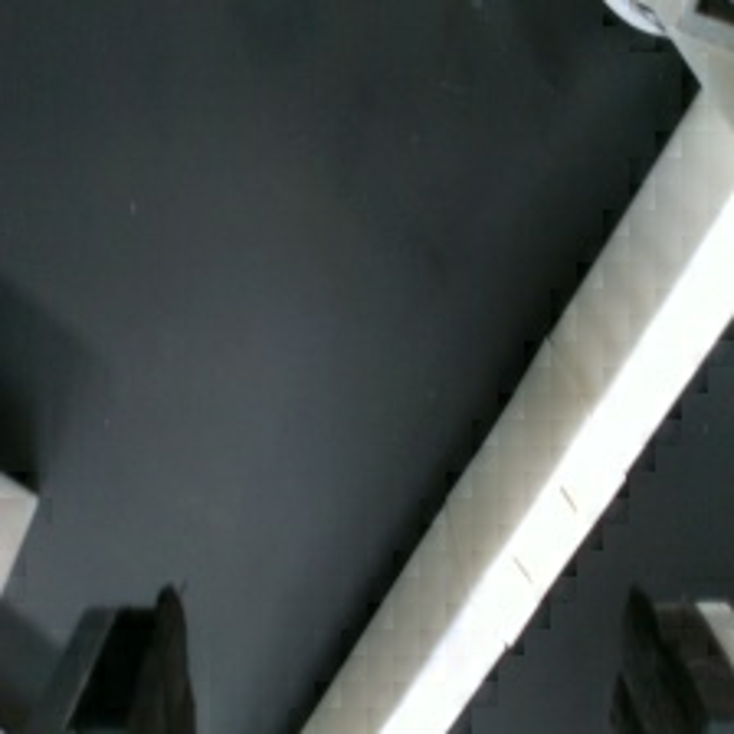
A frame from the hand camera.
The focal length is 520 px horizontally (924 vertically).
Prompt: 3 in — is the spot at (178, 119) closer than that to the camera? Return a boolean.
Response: false

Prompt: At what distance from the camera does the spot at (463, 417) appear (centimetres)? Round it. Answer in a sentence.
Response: The spot at (463, 417) lies at roughly 19 cm from the camera.

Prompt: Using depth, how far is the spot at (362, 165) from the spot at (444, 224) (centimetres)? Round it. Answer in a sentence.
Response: The real-world distance between the spot at (362, 165) and the spot at (444, 224) is approximately 3 cm.

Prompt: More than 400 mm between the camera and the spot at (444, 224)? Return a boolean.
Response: false

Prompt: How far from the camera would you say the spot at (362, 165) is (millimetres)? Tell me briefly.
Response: The depth of the spot at (362, 165) is 160 mm.

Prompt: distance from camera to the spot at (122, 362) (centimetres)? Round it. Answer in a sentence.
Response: From the lens, the spot at (122, 362) is about 17 cm away.

